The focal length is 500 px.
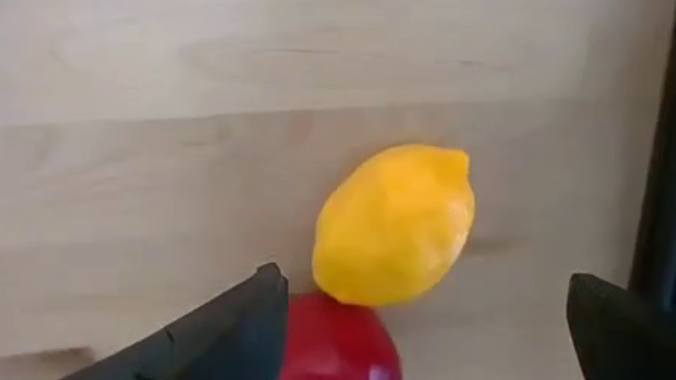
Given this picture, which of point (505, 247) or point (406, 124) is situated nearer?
point (406, 124)

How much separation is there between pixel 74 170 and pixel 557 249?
204 mm

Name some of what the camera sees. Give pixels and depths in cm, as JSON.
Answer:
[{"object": "black frame rail", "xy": [669, 156], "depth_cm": 19.9}, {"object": "lemon", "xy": [394, 225], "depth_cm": 16.5}]

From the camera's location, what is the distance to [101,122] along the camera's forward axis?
7.37 inches

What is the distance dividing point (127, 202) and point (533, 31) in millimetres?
170

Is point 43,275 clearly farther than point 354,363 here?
Yes

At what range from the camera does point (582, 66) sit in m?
0.19

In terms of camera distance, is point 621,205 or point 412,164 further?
point 621,205

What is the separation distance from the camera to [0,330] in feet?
0.70

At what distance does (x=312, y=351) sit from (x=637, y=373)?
0.12 meters

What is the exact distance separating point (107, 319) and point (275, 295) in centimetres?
14.9

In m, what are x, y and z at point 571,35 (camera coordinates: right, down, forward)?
(0.092, -0.061, 0.188)

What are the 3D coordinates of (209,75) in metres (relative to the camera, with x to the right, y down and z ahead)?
(-0.045, -0.041, 0.184)

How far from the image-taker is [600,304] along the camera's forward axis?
88 millimetres

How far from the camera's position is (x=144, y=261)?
20.7cm

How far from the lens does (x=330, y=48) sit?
18.3 cm

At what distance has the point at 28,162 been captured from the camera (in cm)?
19.0

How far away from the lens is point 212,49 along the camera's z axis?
0.18 meters
